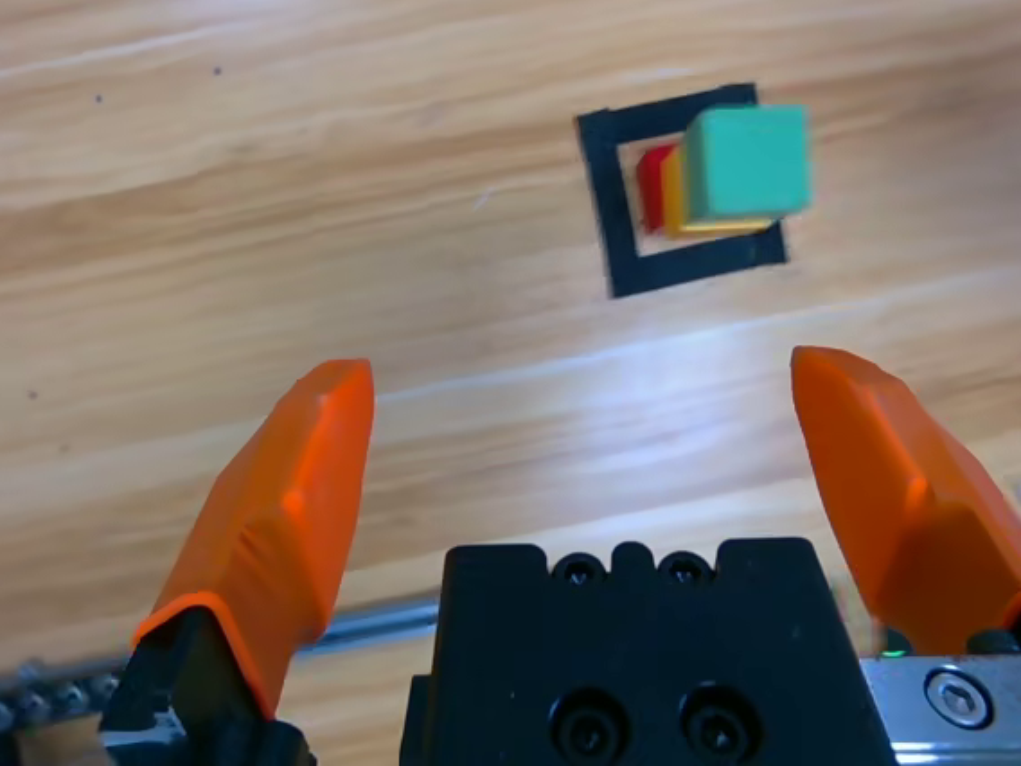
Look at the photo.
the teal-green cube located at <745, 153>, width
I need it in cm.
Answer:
Best guess: 4.7 cm.
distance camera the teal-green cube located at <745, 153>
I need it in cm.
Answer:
Approximately 27.2 cm.
